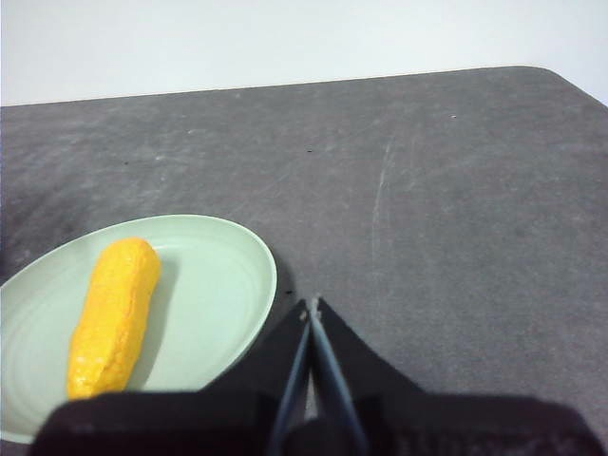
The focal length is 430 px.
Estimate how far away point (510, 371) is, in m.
0.243
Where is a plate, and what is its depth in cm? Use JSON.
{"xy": [216, 287], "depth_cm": 31.8}
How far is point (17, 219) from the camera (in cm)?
43.8
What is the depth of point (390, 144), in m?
0.509
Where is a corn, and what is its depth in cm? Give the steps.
Location: (108, 332)
Edges: (82, 312), (144, 328)
Size in the image = √((144 − 82)² + (328 − 312)²) = 64 px
True size ≈ 3.7 cm
Depth = focal length × true size ÷ size in the image = 430 × 3.7 ÷ 64 = 24.9 cm
